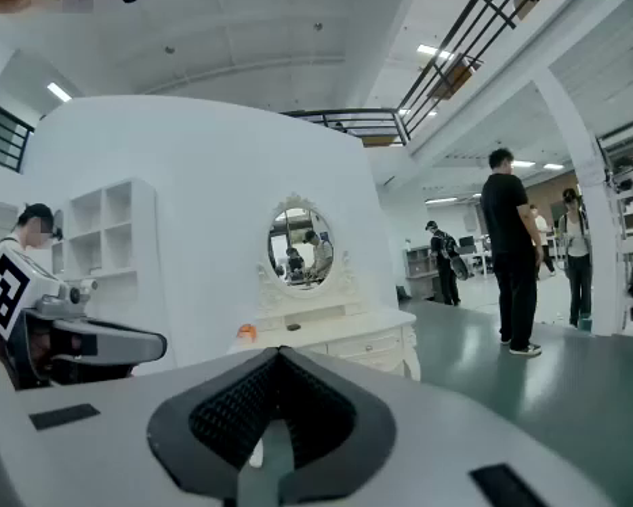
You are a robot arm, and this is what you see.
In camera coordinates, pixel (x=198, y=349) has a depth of 119.2 cm.
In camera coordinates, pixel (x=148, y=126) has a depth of 119.6 cm.
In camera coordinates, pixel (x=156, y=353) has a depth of 14.3 cm.
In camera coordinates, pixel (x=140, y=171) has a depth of 118.8 cm.
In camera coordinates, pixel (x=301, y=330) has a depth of 113.4 cm.
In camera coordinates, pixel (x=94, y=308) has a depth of 89.3 cm.
